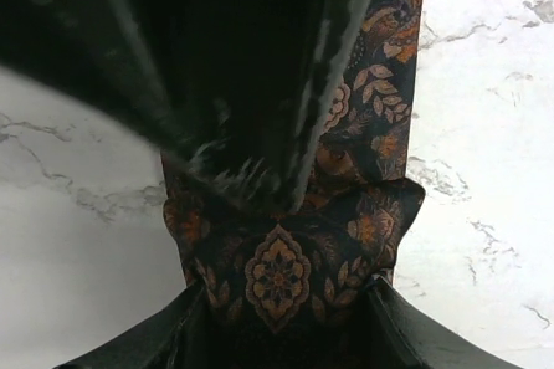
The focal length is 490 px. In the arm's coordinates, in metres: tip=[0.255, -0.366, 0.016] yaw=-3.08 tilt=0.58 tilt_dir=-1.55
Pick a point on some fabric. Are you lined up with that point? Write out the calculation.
Fabric: pixel (283, 277)
Spot straight below the gripper: (290, 278)
Offset right in the image ≈ -0.001 m
Offset up in the image ≈ 0.015 m
Image right, in the arm's axes = (cos(yaw), sin(yaw)) = (cos(-3.08), sin(-3.08)) = (-0.998, -0.062)
Image up, in the arm's axes = (-sin(yaw), cos(yaw)) = (0.062, -0.998)
Move = offset right · image right + offset up · image up = -0.001 · (-0.998, -0.062) + 0.015 · (0.062, -0.998) = (0.002, -0.015) m
New position = tip + move = (0.255, -0.366) + (0.002, -0.015) = (0.257, -0.381) m
Distance to move = √(0.002² + (-0.015)²) = 0.015 m
Lined up (within 0.02 m)? 0.015 < 0.02, so yes
